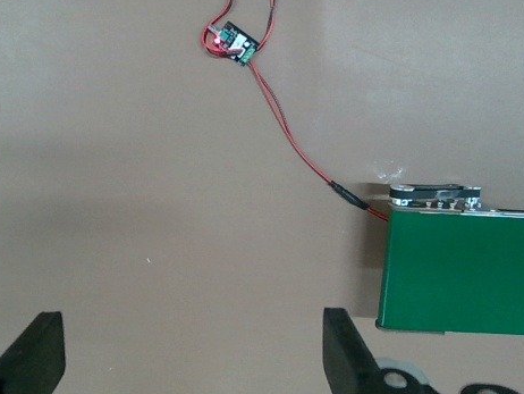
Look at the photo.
How far does the TCP still need to travel forward to reach the level of the small circuit board at 231,40?
Answer: 397 mm
Is it a move to the right to line the TCP up with the small circuit board at 231,40?
Answer: Yep
Compute the up-down displacement of the small circuit board at 231,40 from the gripper's pointing axis in the end effector's frame.
Answer: 168 mm up
